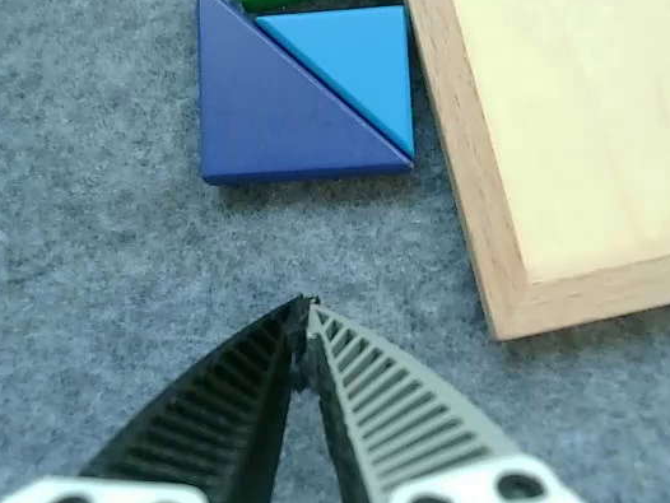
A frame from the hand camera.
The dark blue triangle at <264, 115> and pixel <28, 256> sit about 7 cm from each other.
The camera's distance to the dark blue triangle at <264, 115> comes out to 13 cm.
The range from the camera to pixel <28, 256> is 14 cm.
